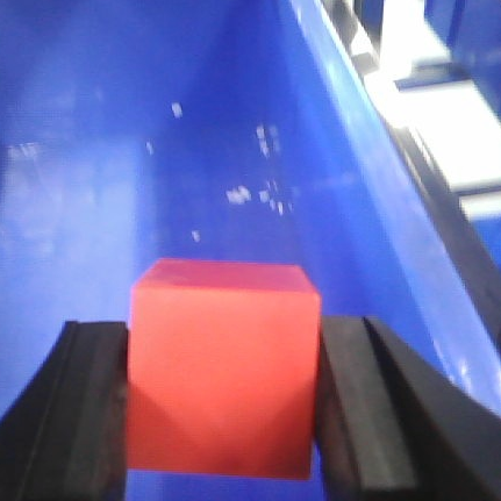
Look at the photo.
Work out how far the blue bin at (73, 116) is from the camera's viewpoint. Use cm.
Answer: The blue bin at (73, 116) sits about 52.1 cm away.
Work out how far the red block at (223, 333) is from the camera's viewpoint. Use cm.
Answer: The red block at (223, 333) sits about 10.2 cm away.
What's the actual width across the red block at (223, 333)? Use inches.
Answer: It's about 1.3 in across.
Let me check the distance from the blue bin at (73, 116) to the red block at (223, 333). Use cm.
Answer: About 45.1 cm, straight-line.
